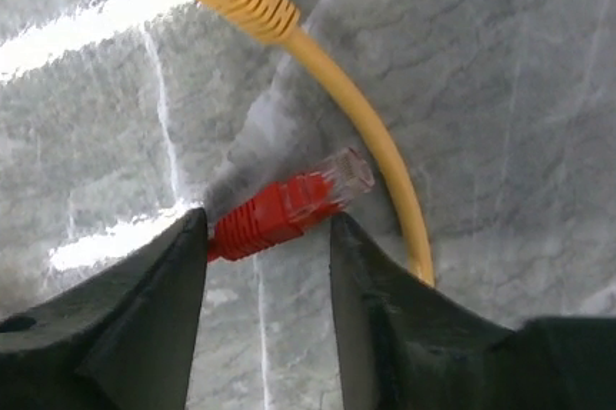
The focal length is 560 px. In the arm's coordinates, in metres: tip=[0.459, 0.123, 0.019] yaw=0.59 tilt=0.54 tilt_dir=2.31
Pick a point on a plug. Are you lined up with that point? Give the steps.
Plug: at (297, 197)
Going straight down, the gripper lands at: (266, 225)
Error right in the picture ~ 0.010 m
Error up in the picture ~ 0.013 m
Picture right, in the arm's axes = (cos(yaw), sin(yaw)) = (cos(0.59), sin(0.59)) = (0.831, 0.556)
Picture up, in the arm's axes = (-sin(yaw), cos(yaw)) = (-0.556, 0.831)
Move = error right * picture right + error up * picture up = 0.010 * (0.831, 0.556) + 0.013 * (-0.556, 0.831) = (0.001, 0.016) m
New position = tip + move = (0.459, 0.123) + (0.001, 0.016) = (0.460, 0.139) m
Length of the move = sqrt(0.001**2 + 0.016**2) = 0.016 m
Lined up (within 0.02 m)? 0.016 < 0.02, so yes
